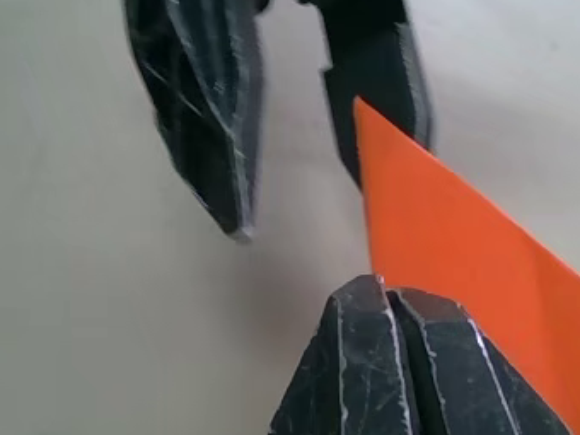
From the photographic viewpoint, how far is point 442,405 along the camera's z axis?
65 mm

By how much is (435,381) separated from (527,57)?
243mm

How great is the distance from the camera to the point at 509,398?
0.07 m

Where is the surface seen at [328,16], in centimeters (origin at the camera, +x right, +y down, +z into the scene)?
(1.1, -5.5, 18.2)

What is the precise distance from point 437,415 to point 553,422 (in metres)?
0.01

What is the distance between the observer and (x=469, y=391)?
66 mm

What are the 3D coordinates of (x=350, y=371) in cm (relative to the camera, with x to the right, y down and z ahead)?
(0.6, 1.6, 6.9)

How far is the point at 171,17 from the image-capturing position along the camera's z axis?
0.12 m

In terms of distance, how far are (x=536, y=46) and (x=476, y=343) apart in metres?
0.24

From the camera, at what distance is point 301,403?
0.224 feet

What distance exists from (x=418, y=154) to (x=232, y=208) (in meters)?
0.05

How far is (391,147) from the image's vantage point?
0.15 meters

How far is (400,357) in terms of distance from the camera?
0.07 metres

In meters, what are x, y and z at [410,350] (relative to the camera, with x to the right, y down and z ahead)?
(0.013, 0.015, 0.074)

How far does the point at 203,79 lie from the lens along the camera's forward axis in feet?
0.39

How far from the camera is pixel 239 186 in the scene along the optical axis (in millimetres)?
117
